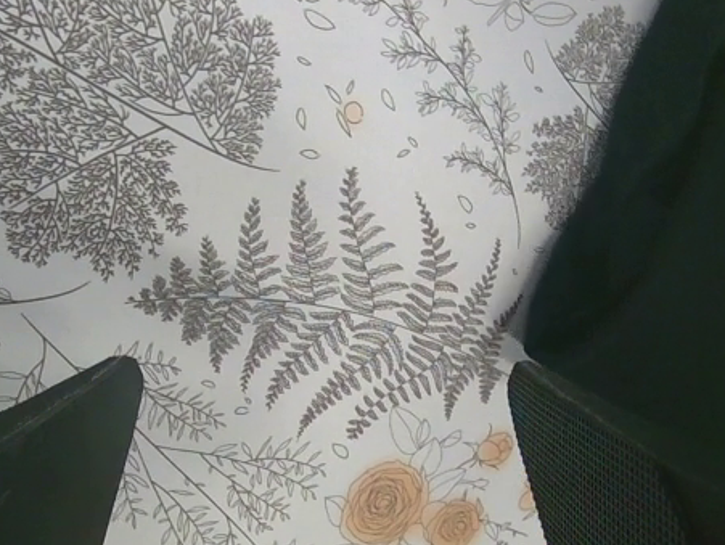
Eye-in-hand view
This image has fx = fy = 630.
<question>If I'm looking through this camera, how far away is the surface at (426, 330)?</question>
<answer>25.4 cm</answer>
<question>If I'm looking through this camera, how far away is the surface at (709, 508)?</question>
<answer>7.4 cm</answer>
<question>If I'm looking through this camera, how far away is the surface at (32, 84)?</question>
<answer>17.7 cm</answer>
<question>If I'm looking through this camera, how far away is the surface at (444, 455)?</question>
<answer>27.1 cm</answer>
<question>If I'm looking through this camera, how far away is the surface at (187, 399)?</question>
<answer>21.6 cm</answer>
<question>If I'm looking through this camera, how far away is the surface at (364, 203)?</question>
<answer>23.1 cm</answer>
